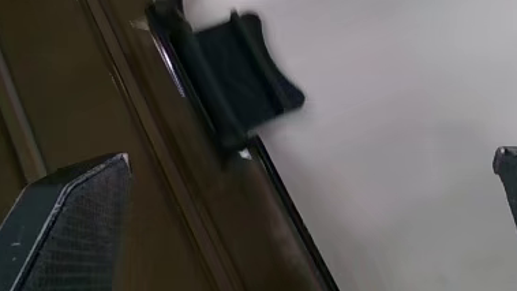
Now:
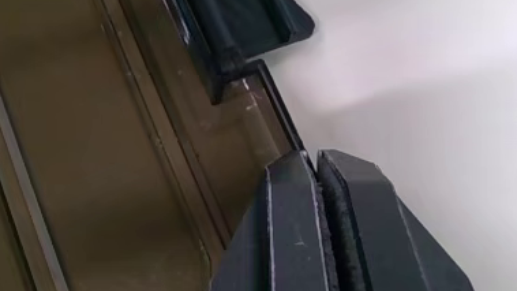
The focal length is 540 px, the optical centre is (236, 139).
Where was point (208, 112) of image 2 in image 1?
[216, 179]
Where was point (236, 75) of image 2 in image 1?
[238, 147]
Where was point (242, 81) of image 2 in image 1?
[243, 151]
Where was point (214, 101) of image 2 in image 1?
[220, 169]
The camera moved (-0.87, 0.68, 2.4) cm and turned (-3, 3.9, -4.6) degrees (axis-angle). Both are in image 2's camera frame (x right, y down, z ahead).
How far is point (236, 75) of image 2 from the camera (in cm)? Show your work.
In image 1: (238, 147)
Lens distortion: small
Without the rotation = (238, 147) rotated by (3, -3.9, 4.6) degrees = (202, 117)
Parallax in y = 117 − 75 = 42 px
Pixels from centre = 117 − 139 = -22 px
Depth = (focal length × move down − pixels from centre × move ahead) ÷ parallax = (540 × 0.68 − (-22) × 2.4) ÷ 42 = (367.2 − (-52.8)) ÷ 42 = 420 ÷ 42 = 10.0 cm
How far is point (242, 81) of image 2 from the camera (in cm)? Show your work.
In image 1: (243, 151)
Lens distortion: small
Without the rotation = (243, 151) rotated by (3, -3.9, 4.6) degrees = (206, 122)
Parallax in y = 122 − 81 = 41 px
Pixels from centre = 122 − 139 = -17 px
Depth = (focal length × move down − pixels from centre × move ahead) ÷ parallax = (540 × 0.68 − (-17) × 2.4) ÷ 41 = (367.2 − (-40.8)) ÷ 41 = 408 ÷ 41 = 10.0 cm
